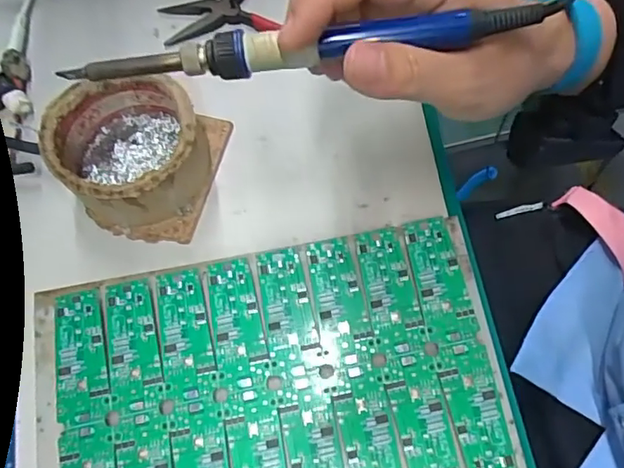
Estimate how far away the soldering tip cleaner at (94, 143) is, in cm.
31.3
